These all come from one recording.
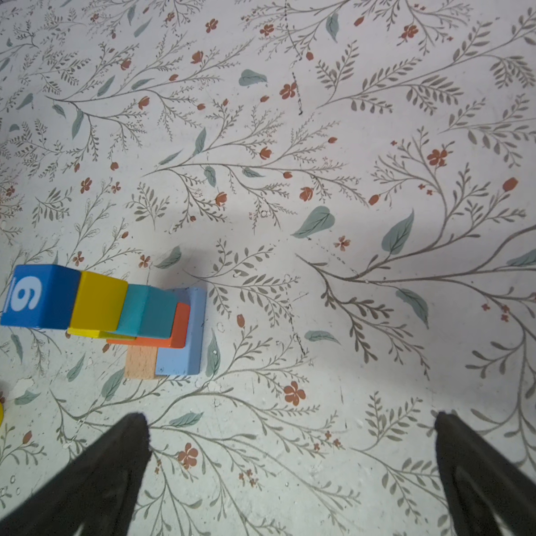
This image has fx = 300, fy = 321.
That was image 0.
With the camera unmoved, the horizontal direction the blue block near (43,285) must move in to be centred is right.
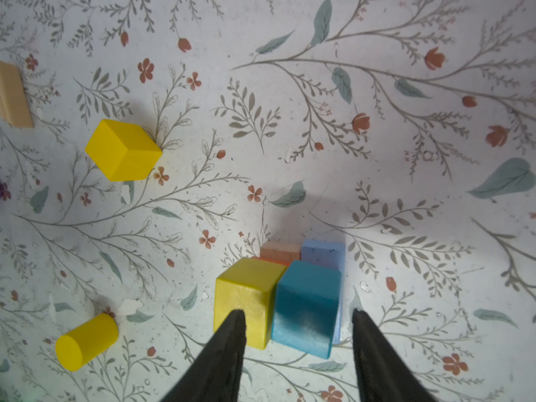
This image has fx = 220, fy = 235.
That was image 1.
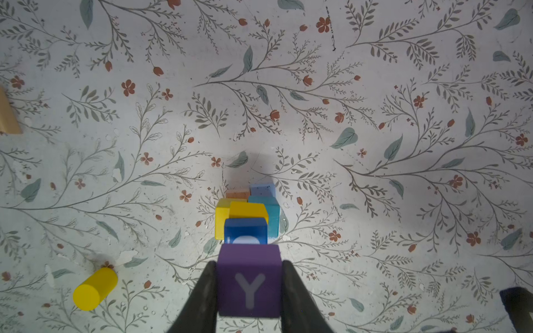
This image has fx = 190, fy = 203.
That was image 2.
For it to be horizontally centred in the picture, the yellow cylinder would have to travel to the right.
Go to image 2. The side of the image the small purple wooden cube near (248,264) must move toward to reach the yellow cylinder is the left.
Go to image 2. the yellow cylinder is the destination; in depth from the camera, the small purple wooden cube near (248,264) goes farther
